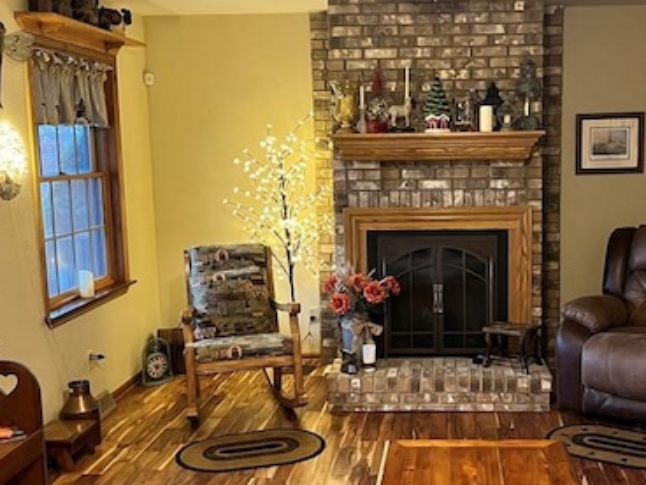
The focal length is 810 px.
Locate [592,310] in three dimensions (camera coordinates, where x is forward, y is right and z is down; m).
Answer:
(4.51, 1.54, 0.39)

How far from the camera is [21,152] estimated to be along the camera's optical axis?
13.6ft

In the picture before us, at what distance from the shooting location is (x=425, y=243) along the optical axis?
5.10 metres

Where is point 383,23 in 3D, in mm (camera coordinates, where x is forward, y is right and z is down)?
(4973, 375, -1341)

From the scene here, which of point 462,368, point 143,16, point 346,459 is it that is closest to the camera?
point 346,459

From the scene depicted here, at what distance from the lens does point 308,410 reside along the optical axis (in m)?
4.82

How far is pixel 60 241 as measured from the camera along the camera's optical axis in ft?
15.5

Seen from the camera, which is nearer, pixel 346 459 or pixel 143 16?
pixel 346 459

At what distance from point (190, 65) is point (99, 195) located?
1155mm

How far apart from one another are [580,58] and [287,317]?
2.70 meters

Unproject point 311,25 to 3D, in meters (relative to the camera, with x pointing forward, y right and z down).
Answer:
(5.57, -0.07, -1.47)

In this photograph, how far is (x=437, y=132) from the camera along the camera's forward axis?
4.79m

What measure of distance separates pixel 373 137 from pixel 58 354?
2.11 meters

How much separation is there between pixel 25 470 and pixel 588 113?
3.93m

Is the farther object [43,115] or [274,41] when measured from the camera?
[274,41]

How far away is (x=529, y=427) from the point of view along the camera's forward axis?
4342mm

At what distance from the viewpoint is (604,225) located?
17.7ft

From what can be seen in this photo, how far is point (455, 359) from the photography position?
198 inches

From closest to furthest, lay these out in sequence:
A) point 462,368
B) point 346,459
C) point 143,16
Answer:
point 346,459 → point 462,368 → point 143,16

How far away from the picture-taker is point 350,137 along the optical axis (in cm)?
487

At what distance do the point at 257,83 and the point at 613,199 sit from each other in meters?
2.57

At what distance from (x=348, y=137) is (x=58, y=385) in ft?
6.91
